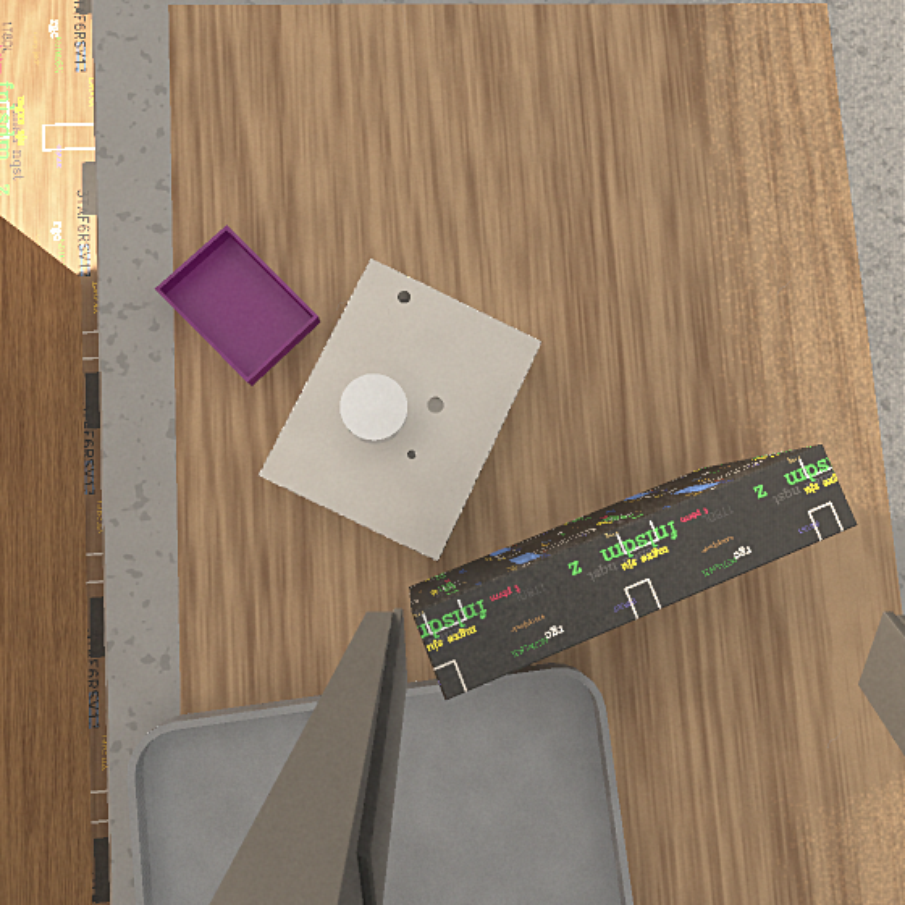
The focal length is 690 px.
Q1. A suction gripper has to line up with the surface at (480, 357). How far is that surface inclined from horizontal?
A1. approximately 0 degrees

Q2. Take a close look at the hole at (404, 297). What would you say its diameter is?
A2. approximately 0.6 cm

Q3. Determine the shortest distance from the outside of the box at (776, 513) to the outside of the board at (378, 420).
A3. approximately 0.7 cm

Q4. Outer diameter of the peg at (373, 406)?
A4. approximately 3.1 cm

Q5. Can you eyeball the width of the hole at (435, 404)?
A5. approximately 0.8 cm

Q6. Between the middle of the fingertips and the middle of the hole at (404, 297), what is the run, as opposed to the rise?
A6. approximately 13.6 cm

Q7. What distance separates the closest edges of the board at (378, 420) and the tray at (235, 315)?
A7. approximately 1.1 cm

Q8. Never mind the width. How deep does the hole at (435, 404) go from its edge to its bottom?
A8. approximately 0.5 cm

